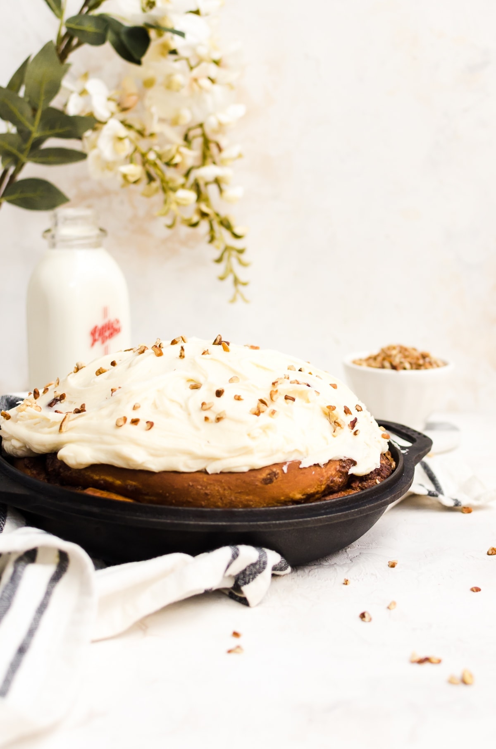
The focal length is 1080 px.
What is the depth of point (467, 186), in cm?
100.7
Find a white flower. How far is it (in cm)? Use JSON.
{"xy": [90, 99], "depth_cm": 91.0}
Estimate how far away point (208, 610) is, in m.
0.62
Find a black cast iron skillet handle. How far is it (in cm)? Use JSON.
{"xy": [412, 437], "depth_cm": 76.1}
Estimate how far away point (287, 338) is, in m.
1.03
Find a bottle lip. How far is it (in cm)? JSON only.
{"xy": [74, 228], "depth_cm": 88.2}
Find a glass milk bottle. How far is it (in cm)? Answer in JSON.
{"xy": [75, 299], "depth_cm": 87.0}
